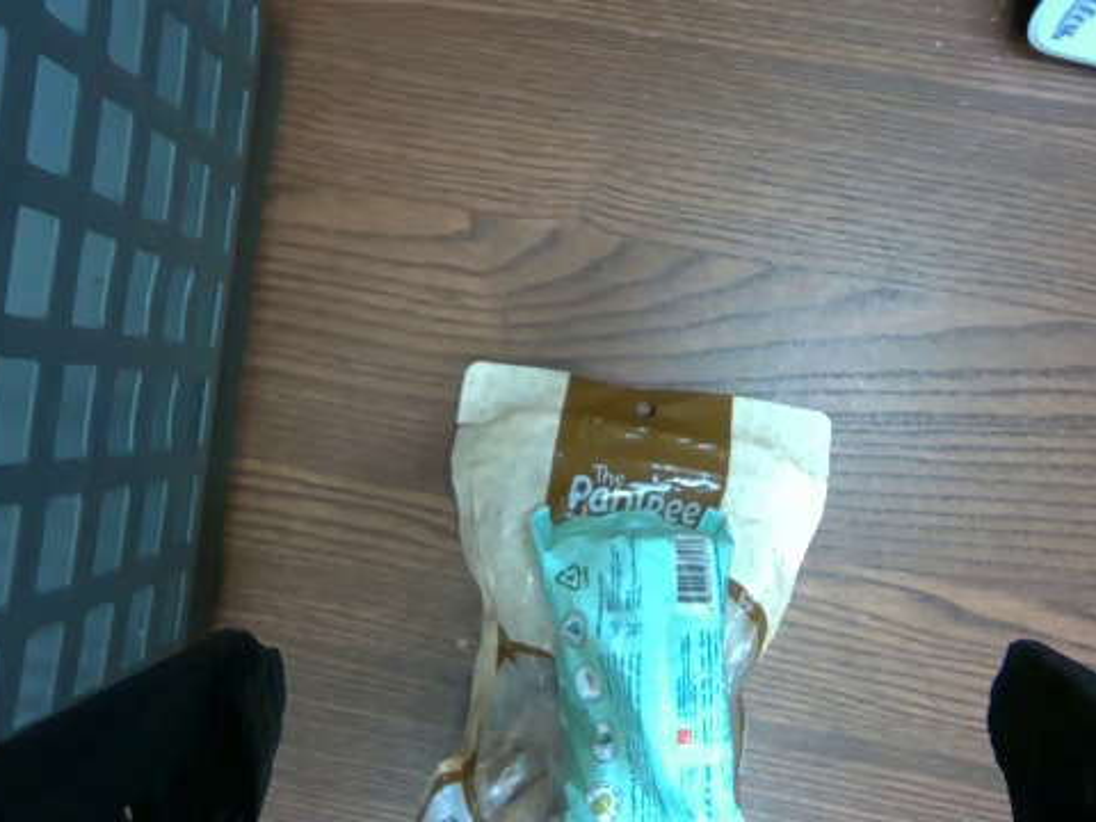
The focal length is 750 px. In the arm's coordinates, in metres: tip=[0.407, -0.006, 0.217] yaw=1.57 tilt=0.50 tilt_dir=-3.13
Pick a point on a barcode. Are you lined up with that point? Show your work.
Barcode: pixel (695, 546)
Spot straight below the gripper: (628, 523)
Gap right in the picture ≈ 0.025 m
Gap up in the picture ≈ -0.009 m
Picture right, in the arm's axes = (cos(yaw), sin(yaw)) = (cos(1.57), sin(1.57)) = (0.001, 1.000)
Picture up, in the arm's axes = (-sin(yaw), cos(yaw)) = (-1.000, 0.001)
Move = gap right × picture right + gap up × picture up = 0.025 × (0.001, 1.000) + (-0.009) × (-1.000, 0.001) = (0.009, 0.025) m
Target = tip + move = (0.407, -0.006) + (0.009, 0.025) = (0.416, 0.019) m
Length of the move = √(0.009² + 0.025²) = 0.027 m
Lined up (within 0.02 m)? 0.027 ≥ 0.02, so no
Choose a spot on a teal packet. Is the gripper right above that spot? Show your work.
Teal packet: pixel (633, 567)
Spot straight below the gripper: (628, 523)
Gap right in the picture ≈ 0.002 m
Gap up in the picture ≈ -0.015 m
Picture right, in the arm's axes = (cos(yaw), sin(yaw)) = (cos(1.57), sin(1.57)) = (0.001, 1.000)
Picture up, in the arm's axes = (-sin(yaw), cos(yaw)) = (-1.000, 0.001)
Move = gap right × picture right + gap up × picture up = 0.002 × (0.001, 1.000) + (-0.015) × (-1.000, 0.001) = (0.015, 0.002) m
Target = tip + move = (0.407, -0.006) + (0.015, 0.002) = (0.422, -0.004) m
Length of the move = √(0.015² + 0.002²) = 0.015 m
Lined up (within 0.02 m)? 0.015 < 0.02, so yes
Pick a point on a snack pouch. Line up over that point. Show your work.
Snack pouch: pixel (649, 466)
Spot straight below the gripper: (628, 523)
Gap right in the picture ≈ 0.008 m
Gap up in the picture ≈ 0.020 m
Picture right, in the arm's axes = (cos(yaw), sin(yaw)) = (cos(1.57), sin(1.57)) = (0.001, 1.000)
Picture up, in the arm's axes = (-sin(yaw), cos(yaw)) = (-1.000, 0.001)
Move = gap right × picture right + gap up × picture up = 0.008 × (0.001, 1.000) + 0.020 × (-1.000, 0.001) = (-0.020, 0.008) m
Target = tip + move = (0.407, -0.006) + (-0.020, 0.008) = (0.387, 0.002) m
Length of the move = √((-0.020)² + 0.008²) = 0.022 m
Lined up before moving (within 0.02 m)? 0.022 ≥ 0.02, so no
